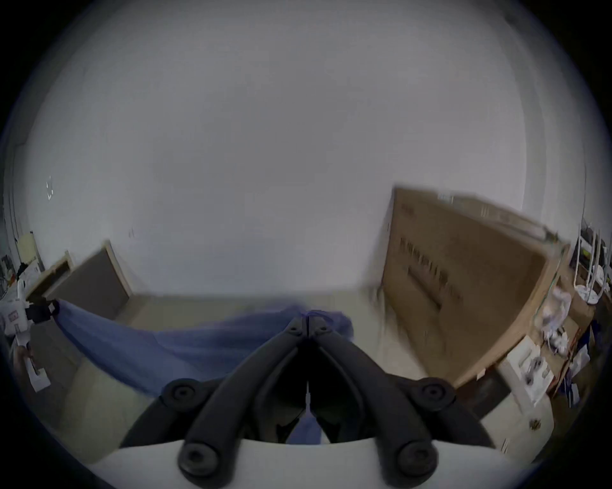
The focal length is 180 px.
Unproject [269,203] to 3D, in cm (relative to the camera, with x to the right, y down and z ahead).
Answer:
(-13.2, -15.2, 64.0)

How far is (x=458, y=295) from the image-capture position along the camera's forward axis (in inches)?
12.85

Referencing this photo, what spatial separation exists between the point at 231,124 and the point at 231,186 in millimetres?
229

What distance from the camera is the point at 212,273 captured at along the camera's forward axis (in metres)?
0.75

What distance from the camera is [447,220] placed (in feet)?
1.22

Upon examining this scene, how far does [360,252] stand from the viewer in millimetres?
754

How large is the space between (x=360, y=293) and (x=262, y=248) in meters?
0.48

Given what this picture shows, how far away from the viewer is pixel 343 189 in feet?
2.08

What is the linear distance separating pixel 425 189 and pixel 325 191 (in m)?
0.44

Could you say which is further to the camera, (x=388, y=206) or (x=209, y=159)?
(x=388, y=206)

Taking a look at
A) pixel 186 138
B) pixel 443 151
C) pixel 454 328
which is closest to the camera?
pixel 454 328

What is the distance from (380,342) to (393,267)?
12.32 inches

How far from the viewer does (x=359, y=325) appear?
24.21 inches

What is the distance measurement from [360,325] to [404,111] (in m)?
0.84

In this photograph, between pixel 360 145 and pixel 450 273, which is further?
pixel 360 145

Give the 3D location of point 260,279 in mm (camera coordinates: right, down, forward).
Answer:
(-202, 151, 775)

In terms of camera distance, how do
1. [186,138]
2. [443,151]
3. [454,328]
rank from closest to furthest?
[454,328] < [186,138] < [443,151]

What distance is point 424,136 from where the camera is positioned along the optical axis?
54.2 cm

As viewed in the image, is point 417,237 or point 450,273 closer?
point 450,273

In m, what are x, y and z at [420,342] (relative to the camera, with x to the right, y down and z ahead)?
(0.377, 0.322, 0.460)

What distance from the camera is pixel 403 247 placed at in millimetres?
617

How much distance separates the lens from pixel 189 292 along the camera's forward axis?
79.1 cm

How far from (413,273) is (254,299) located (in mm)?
661
